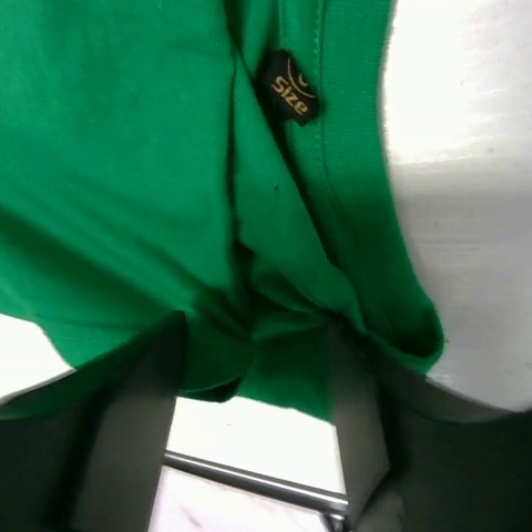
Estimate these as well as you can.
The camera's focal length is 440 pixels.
[INFO] the green t-shirt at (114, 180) lateral offset from the fingertips: 5 cm left
[INFO] tool tip to the small dark size tag: 7 cm
[INFO] the green t-shirt distance from viewpoint: 14 cm
